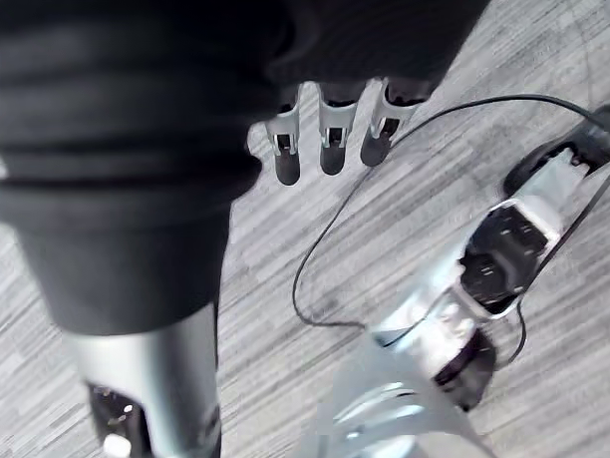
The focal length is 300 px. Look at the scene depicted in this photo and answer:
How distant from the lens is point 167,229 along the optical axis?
0.171 ft

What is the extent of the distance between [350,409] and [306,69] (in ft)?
0.830

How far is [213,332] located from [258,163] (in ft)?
0.133

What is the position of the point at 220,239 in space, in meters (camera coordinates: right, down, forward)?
(-0.019, 0.002, 0.065)

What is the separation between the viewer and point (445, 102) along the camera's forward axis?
0.567m

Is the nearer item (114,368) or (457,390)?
(114,368)

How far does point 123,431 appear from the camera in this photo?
6.5 centimetres

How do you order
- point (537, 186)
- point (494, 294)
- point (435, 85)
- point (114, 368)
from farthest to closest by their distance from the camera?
point (537, 186)
point (494, 294)
point (435, 85)
point (114, 368)

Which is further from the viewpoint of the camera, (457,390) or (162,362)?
(457,390)

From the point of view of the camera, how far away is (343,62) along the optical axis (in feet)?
0.231

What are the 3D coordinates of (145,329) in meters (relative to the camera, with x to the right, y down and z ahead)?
(-0.032, 0.020, 0.057)

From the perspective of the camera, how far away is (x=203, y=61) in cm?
4.6

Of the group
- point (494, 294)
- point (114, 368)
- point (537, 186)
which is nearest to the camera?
point (114, 368)

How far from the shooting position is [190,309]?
61 mm

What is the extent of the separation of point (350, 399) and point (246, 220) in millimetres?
459

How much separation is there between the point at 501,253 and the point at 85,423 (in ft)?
3.201

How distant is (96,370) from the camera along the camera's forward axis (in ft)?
0.198

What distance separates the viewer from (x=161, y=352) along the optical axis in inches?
2.33

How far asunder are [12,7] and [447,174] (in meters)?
0.630

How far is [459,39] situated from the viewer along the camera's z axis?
7.7 cm

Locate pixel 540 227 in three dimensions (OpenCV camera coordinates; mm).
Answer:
(254, -2, 331)

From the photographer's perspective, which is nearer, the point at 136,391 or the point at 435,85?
the point at 136,391

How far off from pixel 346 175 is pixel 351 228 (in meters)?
0.108
